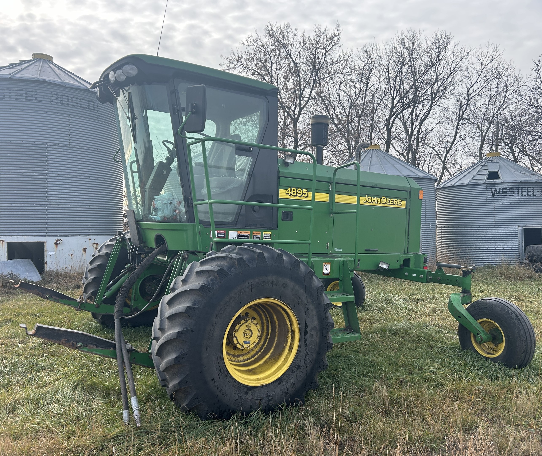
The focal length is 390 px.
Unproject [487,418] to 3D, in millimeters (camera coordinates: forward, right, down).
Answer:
(3188, 1764, 1551)

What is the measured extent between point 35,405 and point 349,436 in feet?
8.35

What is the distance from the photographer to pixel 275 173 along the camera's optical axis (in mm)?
4477

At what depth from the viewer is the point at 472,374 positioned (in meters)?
4.14

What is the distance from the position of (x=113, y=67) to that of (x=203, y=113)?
1.42 meters

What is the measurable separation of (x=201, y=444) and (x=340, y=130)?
68.4 feet

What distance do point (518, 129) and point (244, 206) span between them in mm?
21701

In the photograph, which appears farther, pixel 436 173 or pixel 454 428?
pixel 436 173

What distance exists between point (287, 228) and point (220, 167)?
47.4 inches

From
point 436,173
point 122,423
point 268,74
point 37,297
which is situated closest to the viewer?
point 122,423

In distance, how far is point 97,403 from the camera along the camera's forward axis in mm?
3254

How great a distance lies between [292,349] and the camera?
134 inches

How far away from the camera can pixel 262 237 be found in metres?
4.39

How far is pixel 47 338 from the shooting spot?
2.85m

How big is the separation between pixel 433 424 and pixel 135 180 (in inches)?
154

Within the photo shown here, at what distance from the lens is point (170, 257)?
14.7 ft

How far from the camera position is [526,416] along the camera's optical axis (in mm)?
3227

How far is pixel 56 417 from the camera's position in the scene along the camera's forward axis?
3008mm

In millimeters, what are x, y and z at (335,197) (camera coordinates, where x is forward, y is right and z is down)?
(5402, 897, -418)

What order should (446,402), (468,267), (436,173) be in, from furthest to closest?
1. (436,173)
2. (468,267)
3. (446,402)

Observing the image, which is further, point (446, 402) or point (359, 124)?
point (359, 124)

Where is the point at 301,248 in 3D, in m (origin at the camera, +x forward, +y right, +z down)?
(4.84, 0.38, 0.25)
